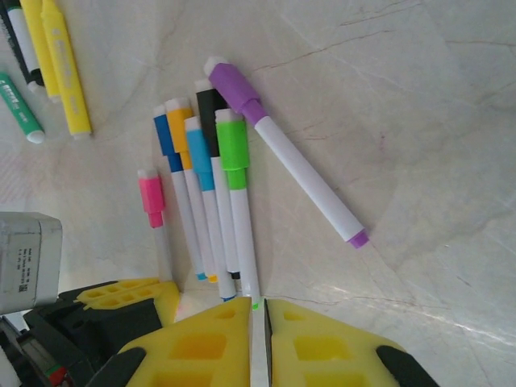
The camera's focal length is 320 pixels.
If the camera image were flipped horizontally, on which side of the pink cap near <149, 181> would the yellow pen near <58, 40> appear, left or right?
Right.
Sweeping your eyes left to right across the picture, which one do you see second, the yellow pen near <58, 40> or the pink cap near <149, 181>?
The pink cap.
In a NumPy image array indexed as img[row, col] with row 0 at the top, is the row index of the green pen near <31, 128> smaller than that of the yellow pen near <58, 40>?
No.
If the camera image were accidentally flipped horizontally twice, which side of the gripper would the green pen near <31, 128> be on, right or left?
Left.
